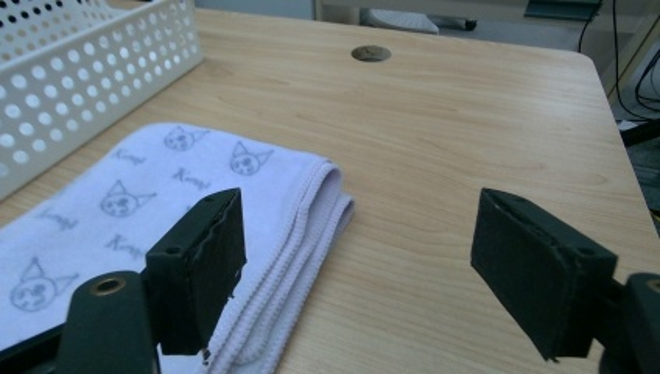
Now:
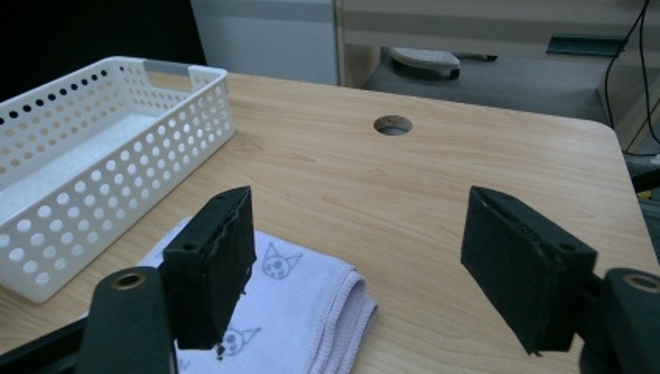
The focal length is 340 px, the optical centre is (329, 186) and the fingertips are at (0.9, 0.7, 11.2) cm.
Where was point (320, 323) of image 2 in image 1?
[292, 210]
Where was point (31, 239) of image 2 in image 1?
out of view
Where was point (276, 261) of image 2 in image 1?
[245, 158]
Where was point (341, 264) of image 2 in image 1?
[314, 157]
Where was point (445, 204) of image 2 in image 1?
[425, 120]
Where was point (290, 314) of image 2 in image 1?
[259, 206]
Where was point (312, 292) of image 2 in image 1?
[283, 184]
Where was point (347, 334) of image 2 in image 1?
[321, 224]
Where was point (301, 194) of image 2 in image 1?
[274, 112]
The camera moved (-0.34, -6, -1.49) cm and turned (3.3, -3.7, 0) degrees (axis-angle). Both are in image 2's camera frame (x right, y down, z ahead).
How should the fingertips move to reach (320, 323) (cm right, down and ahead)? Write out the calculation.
Match in image 1: (292, 210)
Lens distortion: small
Corrected for the turn = (292, 210) rotated by (-3.3, 3.7, 0) degrees = (314, 230)
Parallax in y = 230 - 323 = -93 px
Pixels from centre = 230 - 186 = 44 px
Depth = (focal length × move down - pixels from centre × move ahead) / parallax = (340 × (-6) - 44 × (-1.49)) / (-93) = (-2040 - (-65.56)) / (-93) = -1974.44 / (-93) = 21.2 cm
Right of the camera = (x - centre x) × depth / focal length = (320 - 329) × 21.2 / 340 = -0.6 cm
Down from the camera = (y - centre y) × depth / focal length = (323 - 186) × 21.2 / 340 = 8.5 cm
Offset = (right, down, depth) - fingertips = (-0.6, 8.5, 21.2) - (0.9, 0.7, 11.2) = (-1.5, 7.8, 10.0) cm
Between the fingers? no
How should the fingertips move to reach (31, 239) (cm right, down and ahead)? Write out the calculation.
Match in image 1: out of view, so can't triangulate
Depth by eye ≈ 24.6 cm
Right of the camera ≈ -21.8 cm
Down from the camera ≈ 3.9 cm
Offset = (right, down, depth) - fingertips = (-21.8, 3.9, 24.6) - (0.9, 0.7, 11.2) = (-22.7, 3.2, 13.4) cm
Between the fingers? no
